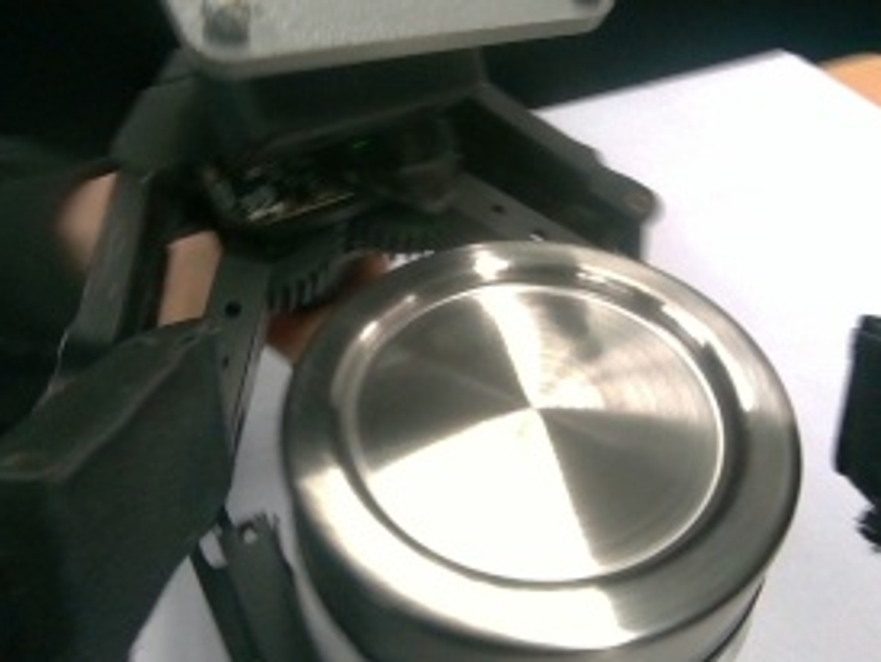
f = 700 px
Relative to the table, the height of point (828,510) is 0.0 inches.
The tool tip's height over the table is 7.0 inches.
